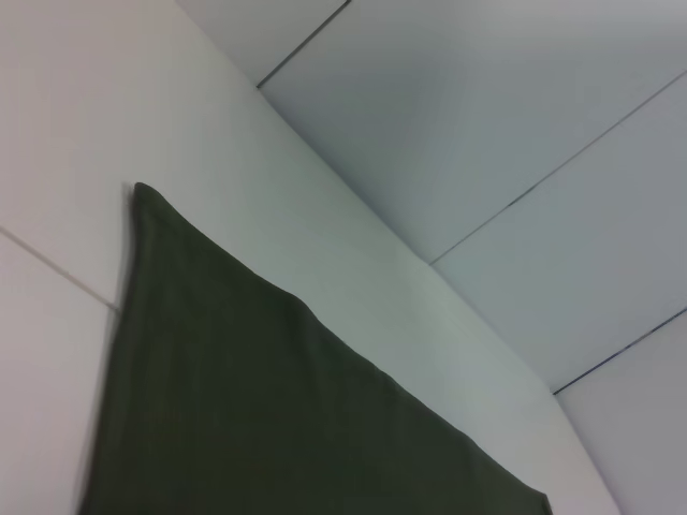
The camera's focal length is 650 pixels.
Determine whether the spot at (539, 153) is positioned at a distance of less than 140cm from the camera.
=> yep
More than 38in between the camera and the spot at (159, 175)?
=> nope
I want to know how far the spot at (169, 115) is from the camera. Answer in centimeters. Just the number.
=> 52.1
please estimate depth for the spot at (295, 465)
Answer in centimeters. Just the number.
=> 34.2
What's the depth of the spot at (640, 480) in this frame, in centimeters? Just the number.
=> 101.0
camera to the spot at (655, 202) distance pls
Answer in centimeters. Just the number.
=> 100.0
